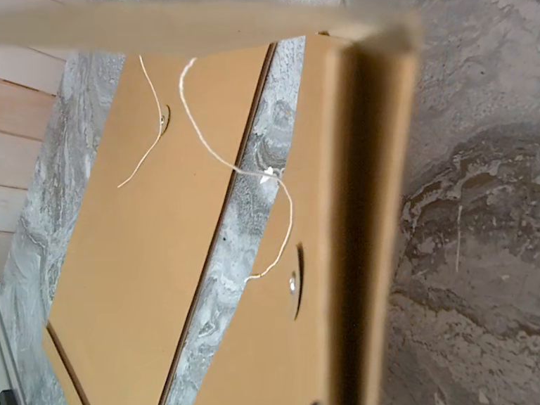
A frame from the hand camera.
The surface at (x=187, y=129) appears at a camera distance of 38.2 centimeters.
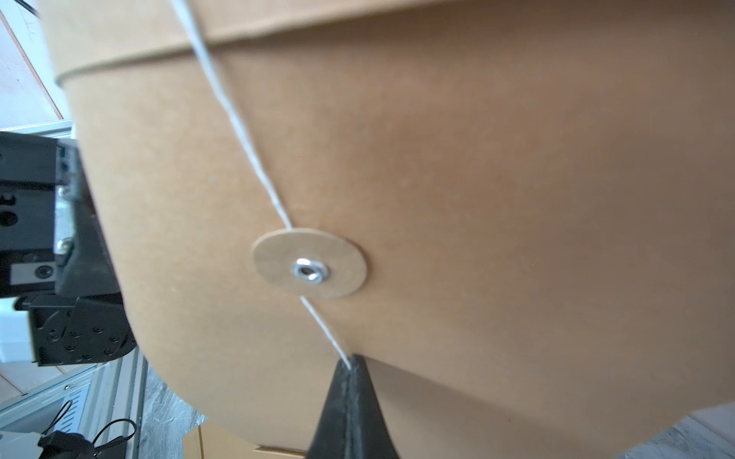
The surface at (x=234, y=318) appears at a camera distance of 8.9 centimeters.
